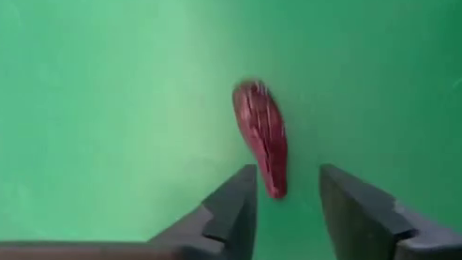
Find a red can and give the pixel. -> I can't see the red can here.
Report fingertip-to-eggplant range. Give it in millimeters. -> I'd put it at 45 millimetres.
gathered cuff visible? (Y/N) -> N.
